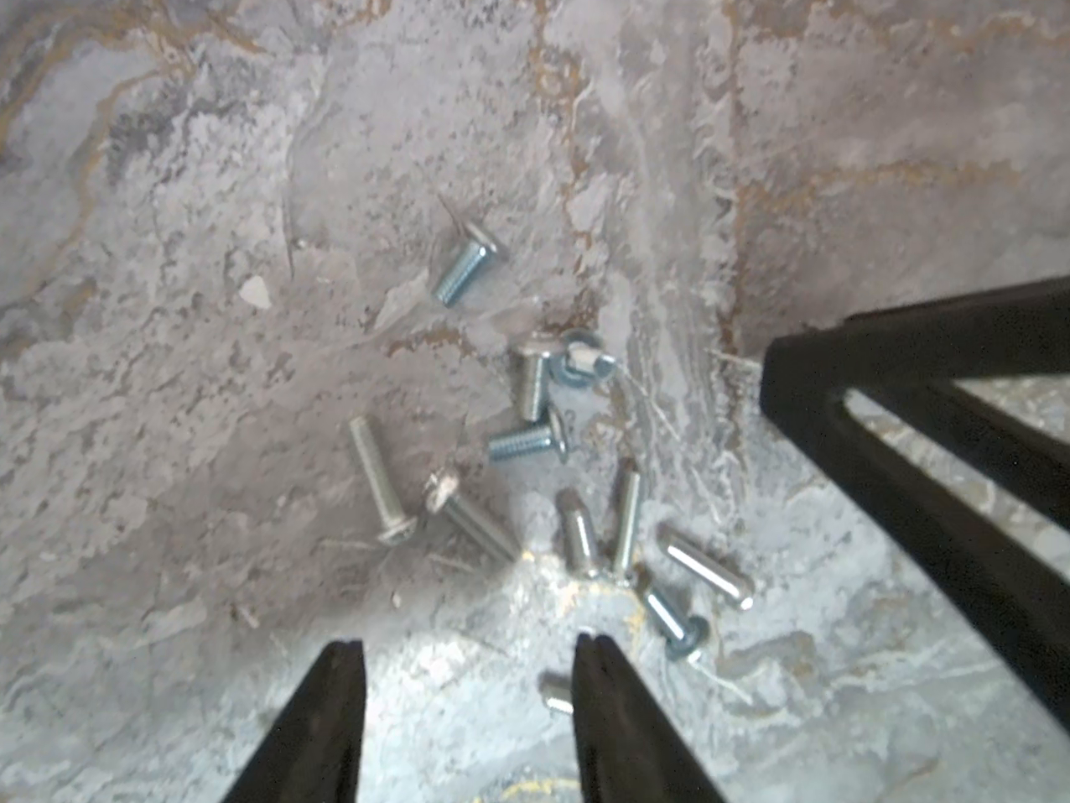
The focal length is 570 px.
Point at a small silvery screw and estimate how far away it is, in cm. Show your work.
Position in the image: (529, 440)
Endpoints: (500, 433), (565, 434)
Size in pixels = √((565 - 500)² + (434 - 433)²) = 65 px
Actual size ≈ 1.3 cm
Distance = focal length × actual size / size in pixels = 570 × 1.3 / 65 = 11.4 cm
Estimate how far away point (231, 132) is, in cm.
10.0
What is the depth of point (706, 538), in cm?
12.2
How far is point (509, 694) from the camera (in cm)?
11.7
